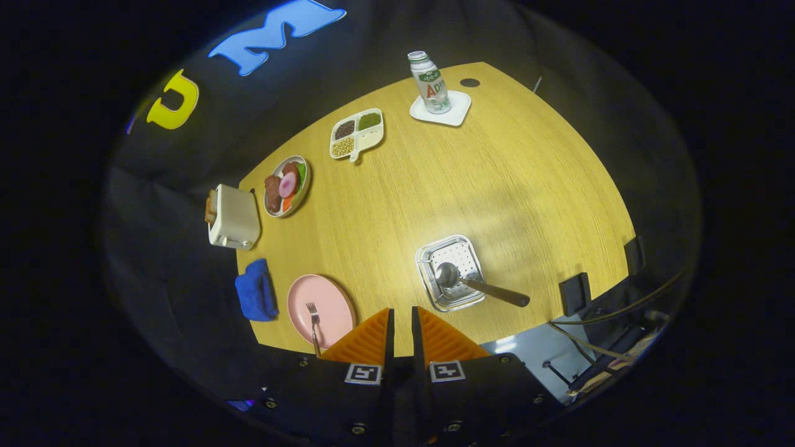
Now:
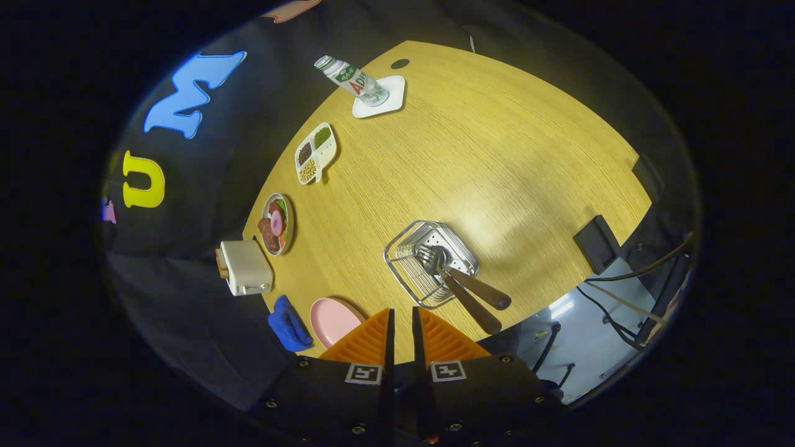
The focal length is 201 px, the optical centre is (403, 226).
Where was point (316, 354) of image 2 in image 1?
[276, 327]
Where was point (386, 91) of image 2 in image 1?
[450, 104]
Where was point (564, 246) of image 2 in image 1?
[550, 288]
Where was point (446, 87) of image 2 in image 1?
[506, 123]
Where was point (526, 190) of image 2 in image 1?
[538, 235]
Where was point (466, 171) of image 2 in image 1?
[497, 203]
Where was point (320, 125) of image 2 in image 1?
[371, 109]
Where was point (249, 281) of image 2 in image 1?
[234, 234]
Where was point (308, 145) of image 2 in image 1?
[351, 123]
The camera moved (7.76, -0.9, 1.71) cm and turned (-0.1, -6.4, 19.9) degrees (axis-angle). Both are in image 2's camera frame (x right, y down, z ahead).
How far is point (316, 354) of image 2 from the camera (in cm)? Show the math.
Match in image 1: (276, 327)
Lens distortion: too large to triangulate
Depth ≈ 44.5 cm
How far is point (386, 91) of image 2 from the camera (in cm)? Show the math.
Match in image 1: (450, 104)
Lens distortion: too large to triangulate
Depth ≈ 36.5 cm
